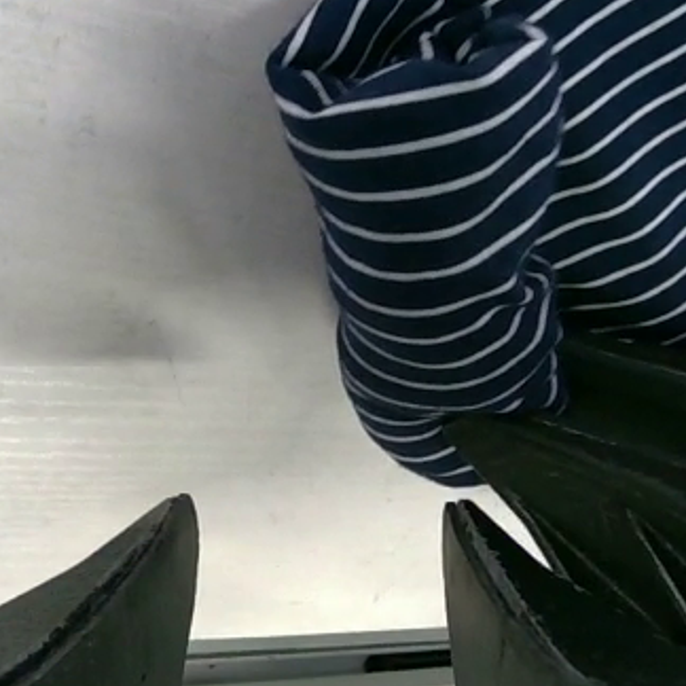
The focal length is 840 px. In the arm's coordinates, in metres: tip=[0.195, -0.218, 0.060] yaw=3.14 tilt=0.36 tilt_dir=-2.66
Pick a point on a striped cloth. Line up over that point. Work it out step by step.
Striped cloth: pixel (621, 117)
Spot straight below the gripper: (264, 360)
Error right in the image ≈ 0.070 m
Error up in the image ≈ 0.050 m
Image right, in the arm's axes = (cos(yaw), sin(yaw)) = (cos(3.14), sin(3.14)) = (-1.000, 0.002)
Image up, in the arm's axes = (-sin(yaw), cos(yaw)) = (-0.002, -1.000)
Move = error right · image right + error up · image up = 0.070 · (-1.000, 0.002) + 0.050 · (-0.002, -1.000) = (-0.070, -0.050) m
Target = tip + move = (0.195, -0.218) + (-0.070, -0.050) = (0.125, -0.268) m
Distance to move = √((-0.070)² + (-0.050)²) = 0.086 m
Lined up before moving (within 0.02 m)? 0.086 ≥ 0.02, so no
